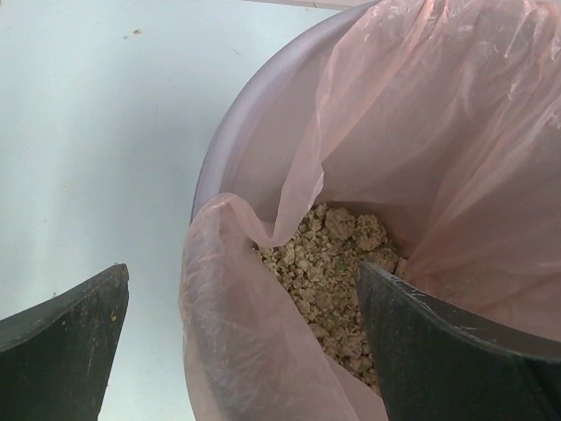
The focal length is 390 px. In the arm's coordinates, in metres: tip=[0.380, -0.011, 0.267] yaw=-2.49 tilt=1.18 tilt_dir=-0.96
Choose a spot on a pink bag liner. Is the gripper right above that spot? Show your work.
Pink bag liner: pixel (253, 370)
Going straight down, the gripper lands at: (241, 269)
Error right in the image ~ 0.000 m
Error up in the image ~ -0.034 m
Image right, in the arm's axes = (cos(yaw), sin(yaw)) = (cos(-2.49), sin(-2.49)) = (-0.795, -0.606)
Image up, in the arm's axes = (-sin(yaw), cos(yaw)) = (0.606, -0.795)
Move = error right * image right + error up * image up = 0.000 * (-0.795, -0.606) + (-0.034) * (0.606, -0.795) = (-0.021, 0.027) m
Goal = tip + move = (0.380, -0.011) + (-0.021, 0.027) = (0.359, 0.016) m
Length of the move = sqrt((-0.021)**2 + 0.027**2) = 0.034 m
Lined up (within 0.02 m)? 0.034 >= 0.02, so no
